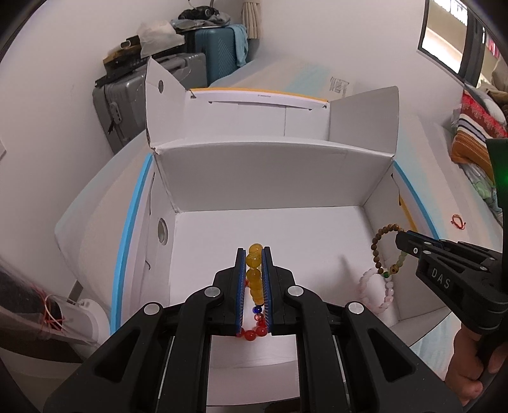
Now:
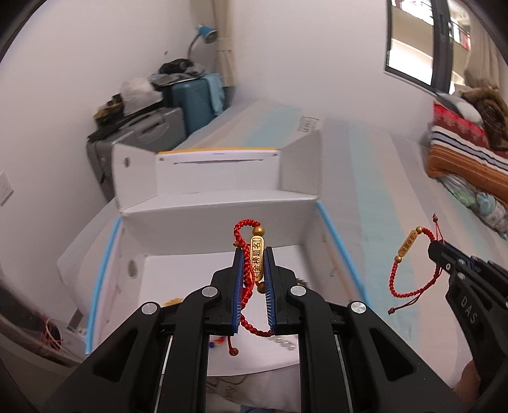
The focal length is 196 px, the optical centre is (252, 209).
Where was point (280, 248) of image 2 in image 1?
[341, 208]
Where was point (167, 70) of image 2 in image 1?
[190, 15]
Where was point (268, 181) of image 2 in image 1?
[317, 133]
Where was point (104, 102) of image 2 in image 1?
[116, 45]
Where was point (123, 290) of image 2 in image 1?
[153, 262]
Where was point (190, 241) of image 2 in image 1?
[243, 192]
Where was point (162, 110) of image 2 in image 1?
[182, 55]
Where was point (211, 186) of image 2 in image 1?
[253, 131]
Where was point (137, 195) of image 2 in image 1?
[169, 132]
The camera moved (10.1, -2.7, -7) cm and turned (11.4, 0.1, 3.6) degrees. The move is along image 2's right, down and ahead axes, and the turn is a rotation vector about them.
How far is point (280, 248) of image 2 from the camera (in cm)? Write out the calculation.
Same point in image 1: (341, 208)
Lens distortion: too large to triangulate
Estimated depth: about 38.3 cm
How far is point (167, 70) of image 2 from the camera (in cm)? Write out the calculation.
Same point in image 1: (190, 15)
Lens distortion: too large to triangulate
Estimated depth: about 76.3 cm
